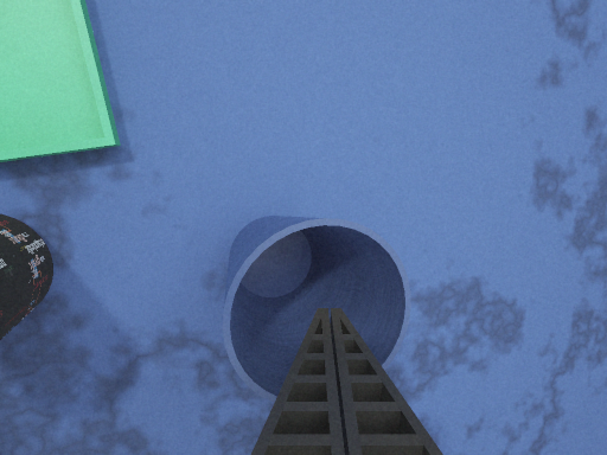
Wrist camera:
The estimated distance from the cup at x=305, y=287 to the tray at x=51, y=82 is 0.195 m.
Relative to the camera, the tray at x=51, y=82 sits at a depth of 0.215 m.
Comparing how far the cup at x=305, y=287 and point x=472, y=393 are from the camera, the farther is point x=472, y=393.
As far as I can tell, point x=85, y=377 is 0.249 m from the camera.
As far as I can tell, point x=540, y=88 is 0.312 m from the camera.
A string stretched from point x=540, y=88 to point x=85, y=377 would measure 0.398 m.
Given point x=468, y=78 and point x=37, y=332, the farther one from the lens is point x=468, y=78.
The distance of point x=37, y=332 from point x=281, y=145 is about 0.193 m.
